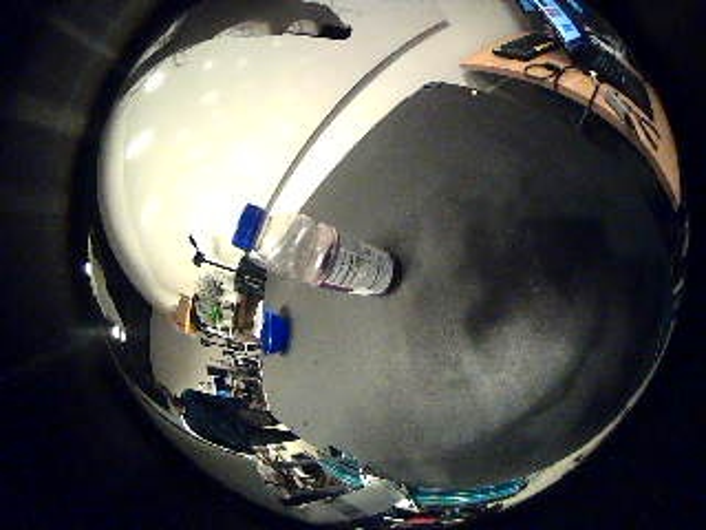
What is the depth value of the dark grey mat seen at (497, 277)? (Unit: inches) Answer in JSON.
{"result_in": 5.8}
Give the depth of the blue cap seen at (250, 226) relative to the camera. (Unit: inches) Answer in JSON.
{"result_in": 4.3}
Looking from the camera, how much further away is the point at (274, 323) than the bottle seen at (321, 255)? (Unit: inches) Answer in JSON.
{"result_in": 9.6}
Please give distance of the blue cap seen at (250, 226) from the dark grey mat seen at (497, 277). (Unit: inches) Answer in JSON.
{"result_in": 9.1}
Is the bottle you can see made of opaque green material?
No, the bottle is clear and see-through, not opaque green.
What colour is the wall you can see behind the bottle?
The wall is an off-white or cream colour.
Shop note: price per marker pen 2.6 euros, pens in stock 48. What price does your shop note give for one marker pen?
The note gives a price of 2.6 euros per marker pen.
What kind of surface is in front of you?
A dark grey, carpet-like surface.
